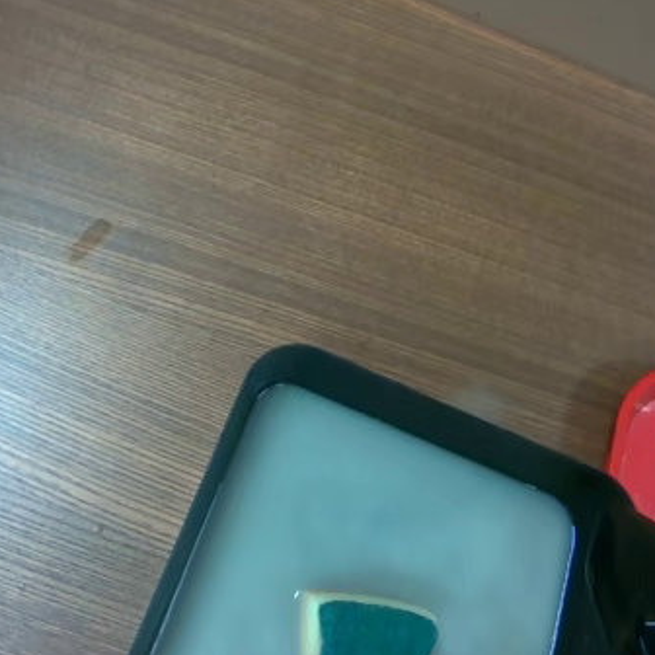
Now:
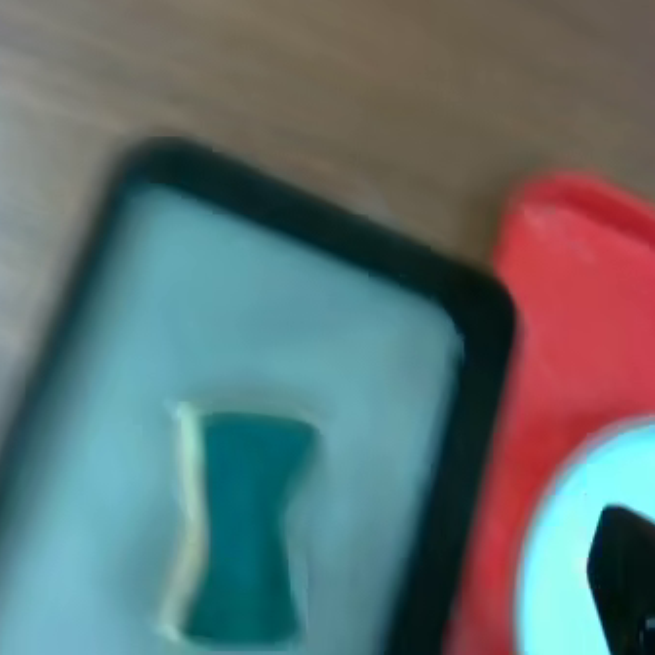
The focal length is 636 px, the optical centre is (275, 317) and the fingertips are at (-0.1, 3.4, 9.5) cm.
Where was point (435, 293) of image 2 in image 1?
[546, 485]
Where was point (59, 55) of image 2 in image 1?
[220, 274]
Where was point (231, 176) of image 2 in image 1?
[350, 378]
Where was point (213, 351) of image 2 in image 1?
[334, 540]
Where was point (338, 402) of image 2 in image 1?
[454, 593]
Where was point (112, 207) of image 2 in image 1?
[247, 405]
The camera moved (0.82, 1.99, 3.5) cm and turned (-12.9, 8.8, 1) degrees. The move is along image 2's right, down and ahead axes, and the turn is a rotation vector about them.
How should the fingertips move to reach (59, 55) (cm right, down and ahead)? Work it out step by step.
In image 1: (220, 274)
Lens distortion: small
Corrected for the turn = (220, 274) rotated by (12.9, -8.8, -1) degrees = (112, 124)
Parallax in y = 124 − 55 = 69 px
Pixels from centre = 124 − 317 = -193 px
Depth = (focal length × move down − pixels from centre × move ahead) / parallax = (636 × 1.99 − (-193) × 3.5) / 69 = (1265.64 − (-675.5)) / 69 = 1941.14 / 69 = 28.1 cm
Right of the camera ≈ -9.6 cm
Down from the camera ≈ -11.7 cm
From the fingertips = (right, down, depth) − fingertips = (-9.6, -11.7, 28.1) − (-0.1, 3.4, 9.5) = (-9.5, -15.1, 18.6) cm
Would closing now pinch that exact spot? no
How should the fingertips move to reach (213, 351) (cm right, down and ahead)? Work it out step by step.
In image 1: (334, 540)
Lens distortion: small
Corrected for the turn = (334, 540) rotated by (12.9, -8.8, -1) degrees = (238, 388)
Parallax in y = 388 − 351 = 37 px
Pixels from centre = 388 − 317 = 71 px
Depth = (focal length × move down − pixels from centre × move ahead) / parallax = (636 × 1.99 − 71 × 3.5) / 37 = (1265.64 − 248.5) / 37 = 1017.14 / 37 = 27.5 cm
Right of the camera = (x − centre x) × depth / focal length = (213 − 275) × 27.5 / 636 = -2.7 cm
Down from the camera = (y − centre y) × depth / focal length = (351 − 317) × 27.5 / 636 = 1.5 cm
From the fingertips = (right, down, depth) − fingertips = (-2.7, 1.5, 27.5) − (-0.1, 3.4, 9.5) = (-2.6, -1.9, 18.0) cm
Would closing now pinch that exact spot? no
